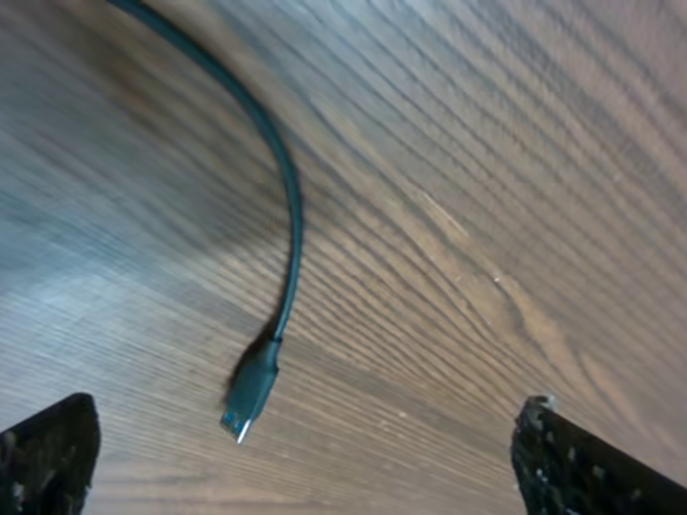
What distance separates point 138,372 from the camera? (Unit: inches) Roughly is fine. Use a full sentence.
The camera is separated from point 138,372 by 7 in.
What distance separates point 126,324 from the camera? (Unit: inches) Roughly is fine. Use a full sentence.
The camera is separated from point 126,324 by 6 in.
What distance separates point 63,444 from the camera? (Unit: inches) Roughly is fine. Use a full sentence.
The camera is separated from point 63,444 by 3 in.
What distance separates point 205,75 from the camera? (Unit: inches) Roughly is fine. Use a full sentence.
The camera is separated from point 205,75 by 5 in.
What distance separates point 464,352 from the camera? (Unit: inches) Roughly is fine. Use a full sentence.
The camera is separated from point 464,352 by 9 in.
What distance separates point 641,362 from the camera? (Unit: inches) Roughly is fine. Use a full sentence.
The camera is separated from point 641,362 by 11 in.
